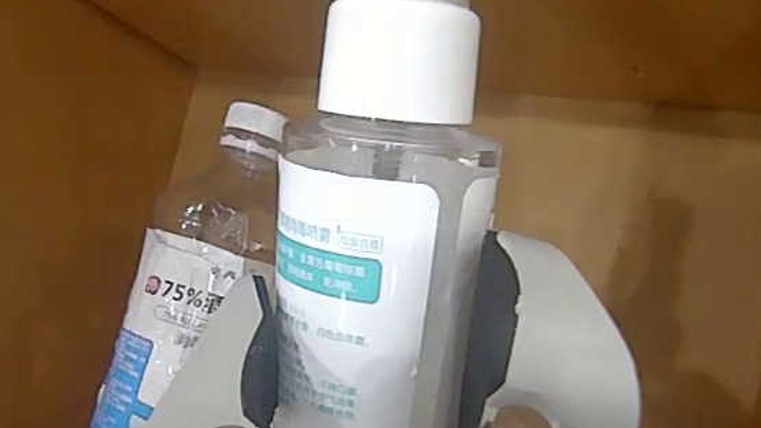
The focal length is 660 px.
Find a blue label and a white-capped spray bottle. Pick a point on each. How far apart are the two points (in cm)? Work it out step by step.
Blue label: pixel (335, 273), depth ≈ 10.6 cm
White-capped spray bottle: pixel (384, 188), depth ≈ 10.1 cm
Gap across the image ≈ 1.5 cm
Depth gap = 10.6 - 10.1 = 0.5 cm
Straight-line distance = √(gap across the image² + depth gap²) = √(1.5² + 0.5²) = 1.6 cm
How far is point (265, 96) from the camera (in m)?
0.330
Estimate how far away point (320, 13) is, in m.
0.245
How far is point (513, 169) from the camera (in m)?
0.279
